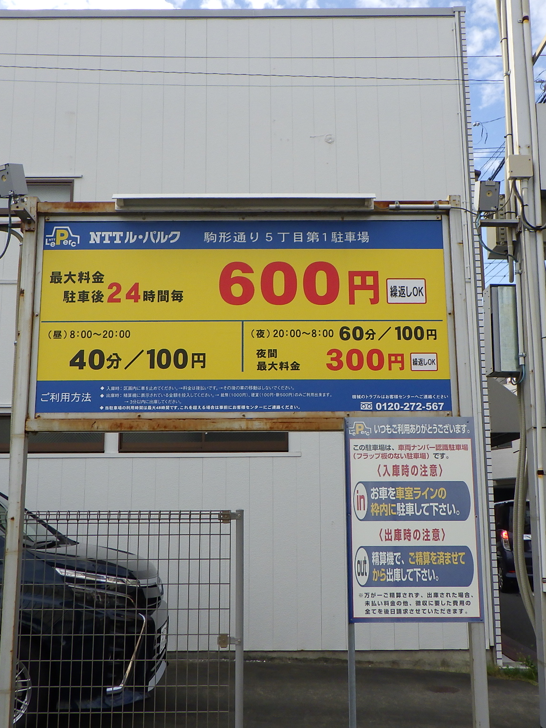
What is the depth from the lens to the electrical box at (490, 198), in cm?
397.7
